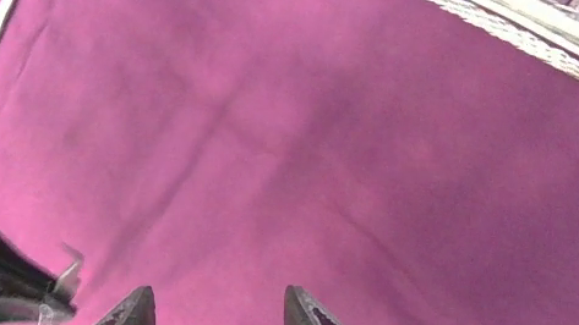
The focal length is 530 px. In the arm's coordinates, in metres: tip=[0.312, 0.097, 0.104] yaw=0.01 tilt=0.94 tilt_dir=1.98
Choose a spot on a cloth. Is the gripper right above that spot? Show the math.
Cloth: at (250, 125)
Going straight down, the gripper lands at: (320, 267)
Gap right in the picture: about -0.033 m
Gap up in the picture: about 0.063 m
Picture right, in the arm's axes = (cos(yaw), sin(yaw)) = (cos(0.01), sin(0.01)) = (1.000, 0.010)
Picture up, in the arm's axes = (-sin(yaw), cos(yaw)) = (-0.010, 1.000)
Move = gap right * picture right + gap up * picture up = -0.033 * (1.000, 0.010) + 0.063 * (-0.010, 1.000) = (-0.034, 0.063) m
New position = tip + move = (0.312, 0.097) + (-0.034, 0.063) = (0.278, 0.160) m
Distance to move = sqrt((-0.034)^2 + 0.063^2) = 0.072 m
Lined up (within 0.02 m)? 0.072 >= 0.02, so no
